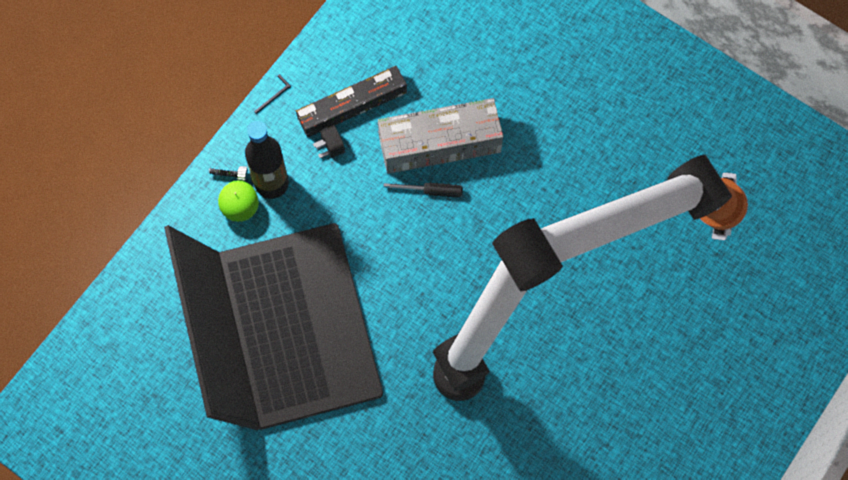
### Let me know the depth of the box seen at (x=351, y=101). Report lengths in metres.
~2.3 m.

### distance from the spot at (x=818, y=114) to the charger seen at (x=330, y=143) (metres)?
~0.9 m.

### So how far away from us is the bottle seen at (x=265, y=162) in this picture (metres)?
~2.2 m.

### what is distance of the spot at (x=818, y=114) to the camera
Report lengths in metres.
~2.4 m.

### Give me the range from the camera to the charger seen at (x=330, y=143). Report lengths in metres.
~2.3 m.

### Any idea how far the spot at (x=797, y=88) is from the box seen at (x=351, y=101) (metres)?
~0.8 m.

